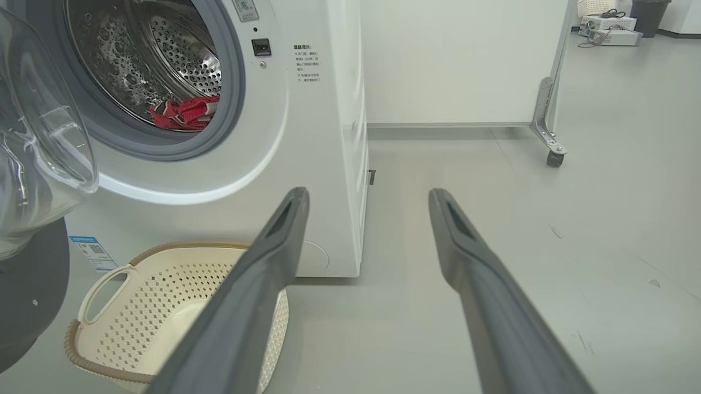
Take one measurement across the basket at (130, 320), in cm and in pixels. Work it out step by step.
Actual size ≈ 23.3 cm
Edges: (93, 373), (187, 242)
Apparent size = sqrt((187 - 93)^2 + (373 - 242)^2) = 161 px
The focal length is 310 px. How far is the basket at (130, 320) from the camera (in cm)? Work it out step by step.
Depth = focal length * actual size / apparent size = 310 * 23.3 / 161 = 44.9 cm
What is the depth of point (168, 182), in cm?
51.8
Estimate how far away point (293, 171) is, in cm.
47.3
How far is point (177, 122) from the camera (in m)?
0.54
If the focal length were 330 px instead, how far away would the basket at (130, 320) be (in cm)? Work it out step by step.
Depth = focal length * actual size / apparent size = 330 * 23.3 / 161 = 47.8 cm
